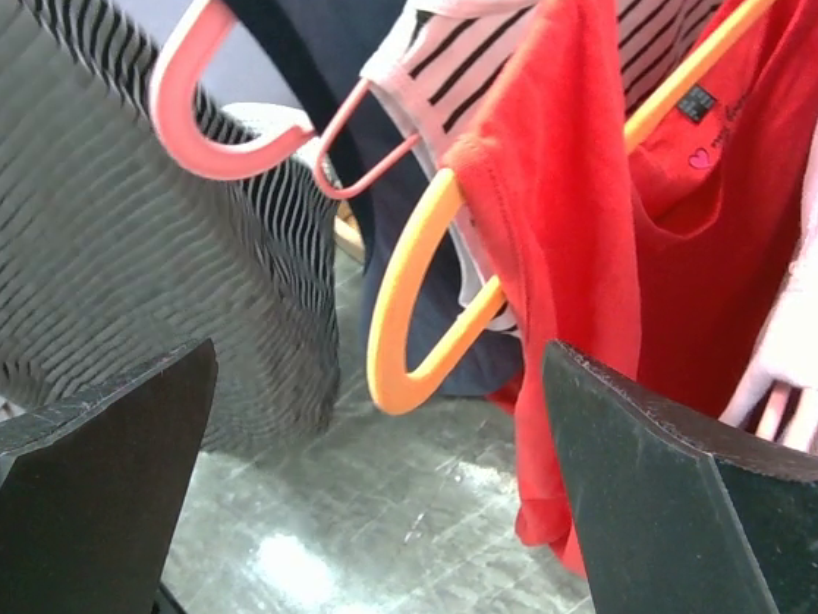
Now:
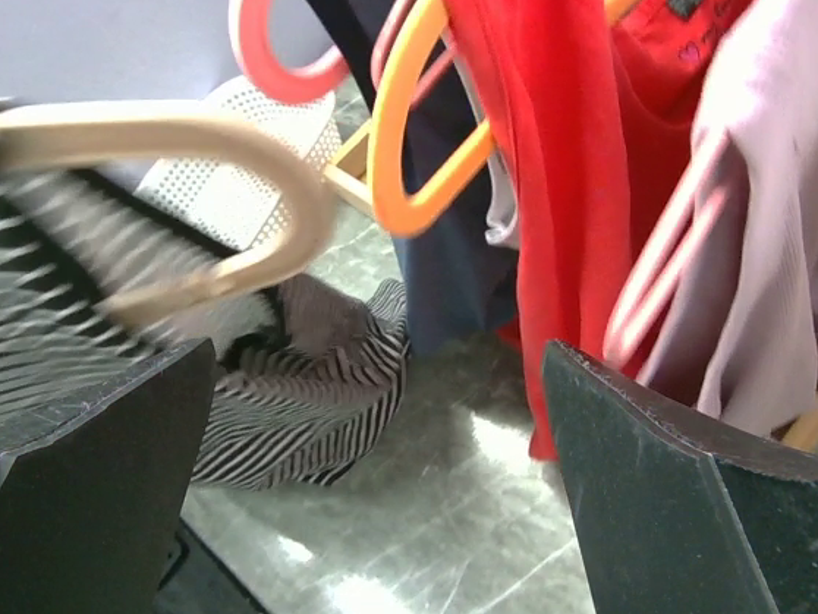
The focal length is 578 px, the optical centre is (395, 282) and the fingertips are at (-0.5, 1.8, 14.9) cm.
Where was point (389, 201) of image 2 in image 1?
[390, 383]
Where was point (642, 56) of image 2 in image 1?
[652, 170]
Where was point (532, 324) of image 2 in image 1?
[530, 449]
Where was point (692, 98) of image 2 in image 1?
[701, 205]
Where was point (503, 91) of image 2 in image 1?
[518, 258]
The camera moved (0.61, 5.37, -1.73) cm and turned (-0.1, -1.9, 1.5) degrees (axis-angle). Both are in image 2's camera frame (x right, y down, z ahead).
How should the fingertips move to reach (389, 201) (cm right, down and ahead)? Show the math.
Match in image 1: (390, 383)
Lens distortion: small
Corrected for the turn = (390, 383) rotated by (0.1, 1.9, -1.5) degrees = (412, 382)
Disparity in y = 382 - 201 = 181 px
Pixels from centre = 382 - 282 = 100 px
Depth = (focal length * move down - pixels from centre * move ahead) / disparity = (578 * 5.37 - 100 * (-1.73)) / 181 = (3103.86 - (-173)) / 181 = 3276.86 / 181 = 18.1 cm
Right of the camera = (x - centre x) * depth / focal length = (389 - 395) * 18.1 / 578 = -0.2 cm
Down from the camera = (y - centre y) * depth / focal length = (201 - 282) * 18.1 / 578 = -2.5 cm
Offset = (right, down, depth) - fingertips = (-0.2, -2.5, 18.1) - (-0.5, 1.8, 14.9) = (0.3, -4.3, 3.2) cm
Between the fingers? no
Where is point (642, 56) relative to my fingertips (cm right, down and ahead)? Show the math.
Match in image 1: (652, 170)
Lens distortion: small
Corrected for the turn = (652, 170) rotated by (0.1, 1.9, -1.5) degrees = (672, 160)
Disparity in y = 160 - 56 = 104 px
Pixels from centre = 160 - 282 = -122 px
Depth = (focal length * move down - pixels from centre * move ahead) / disparity = (578 * 5.37 - (-122) * (-1.73)) / 104 = (3103.86 - 211.06) / 104 = 2892.8 / 104 = 27.8 cm
Right of the camera ≈ 12.0 cm
Down from the camera ≈ -11.0 cm
Offset = (right, down, depth) - fingertips = (12.0, -11.0, 27.8) - (-0.5, 1.8, 14.9) = (12.5, -12.8, 12.9) cm
Between the fingers? no
